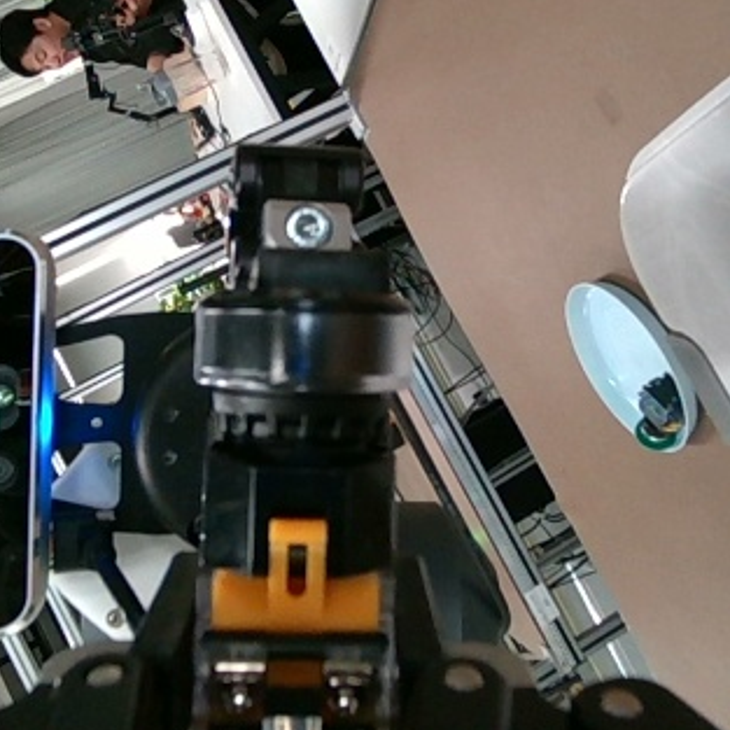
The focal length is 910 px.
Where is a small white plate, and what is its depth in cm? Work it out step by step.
Position in the image: (621, 341)
Edge pixels: (588, 282), (676, 449)
Size in the image = sqrt((676 - 588)^2 + (449 - 282)^2) = 189 px
Physical size ≈ 18.2 cm
Distance from the camera = focal length * physical size / size in the image = 910 * 18.2 / 189 = 87.6 cm
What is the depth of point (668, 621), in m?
1.186
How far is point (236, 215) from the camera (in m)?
0.186
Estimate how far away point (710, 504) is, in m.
0.906
